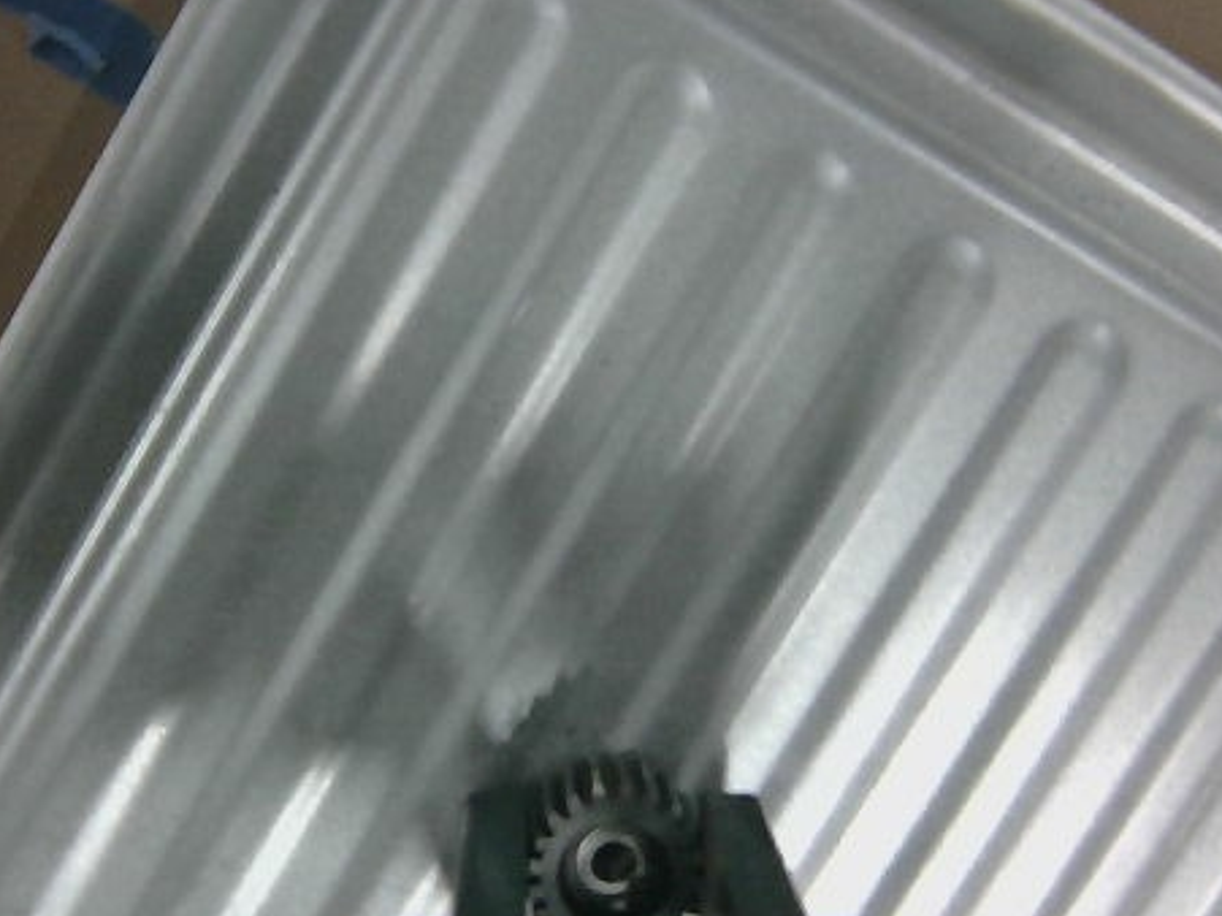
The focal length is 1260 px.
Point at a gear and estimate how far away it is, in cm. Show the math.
Position in the image: (616, 833)
Edge pixels: (532, 856), (697, 856)
Apparent size = 697 - 532 = 165 px
True size ≈ 1.9 cm
Distance from the camera = focal length · true size / apparent size = 1260 · 1.9 / 165 = 14.5 cm
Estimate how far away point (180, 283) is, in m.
0.146
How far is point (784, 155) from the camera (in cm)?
14.9
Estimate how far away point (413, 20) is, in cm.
14.4
